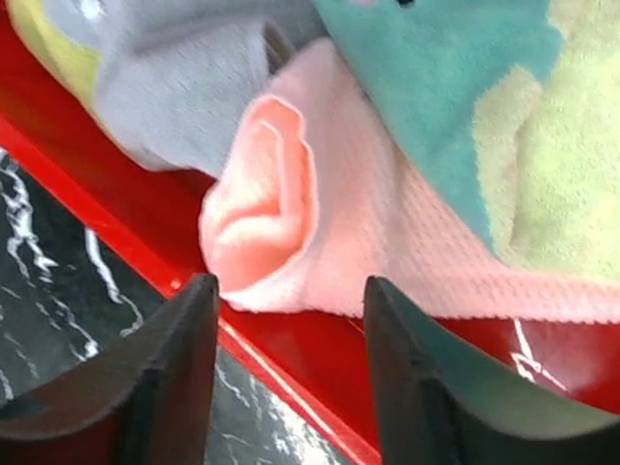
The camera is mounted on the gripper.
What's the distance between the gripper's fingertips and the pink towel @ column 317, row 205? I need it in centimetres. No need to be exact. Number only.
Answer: 9
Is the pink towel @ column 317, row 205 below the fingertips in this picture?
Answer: no
